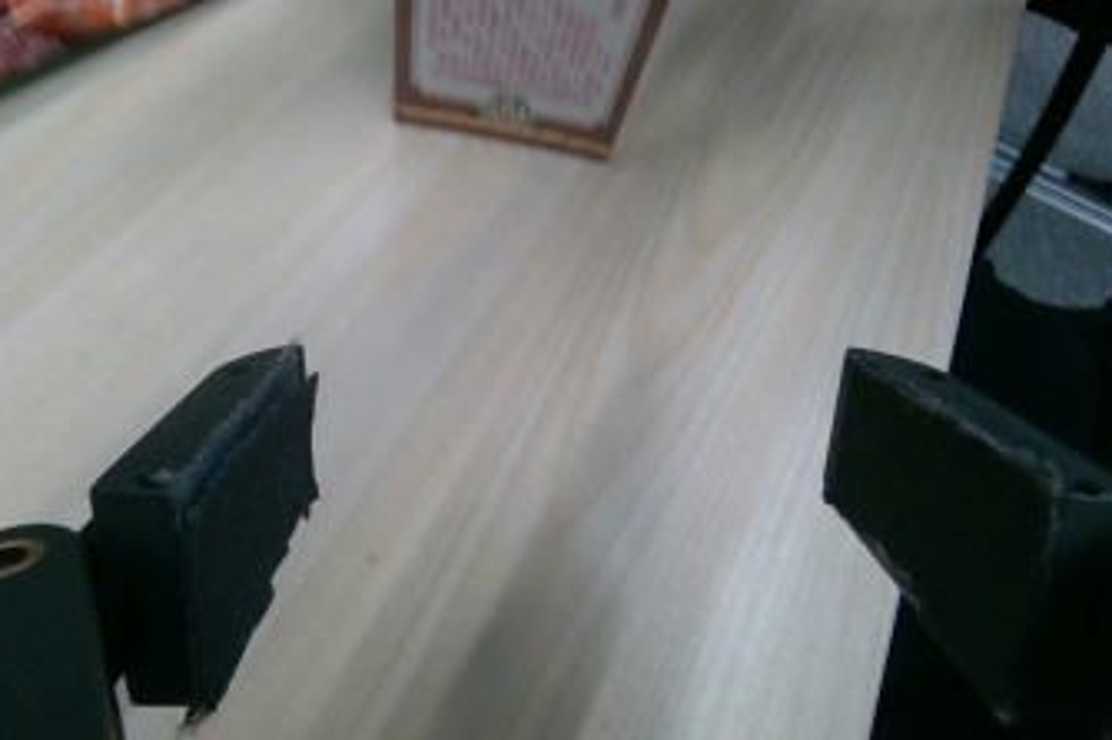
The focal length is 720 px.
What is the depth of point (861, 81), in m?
0.232
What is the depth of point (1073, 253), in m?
1.088
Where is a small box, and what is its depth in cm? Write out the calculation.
Position in the image: (526, 21)
Endpoints: (399, 51), (645, 51)
Apparent size = 645 - 399 = 246 px
Real size: about 5.9 cm
Depth = focal length * real size / apparent size = 720 * 5.9 / 246 = 17.3 cm
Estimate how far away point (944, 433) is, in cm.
7.5
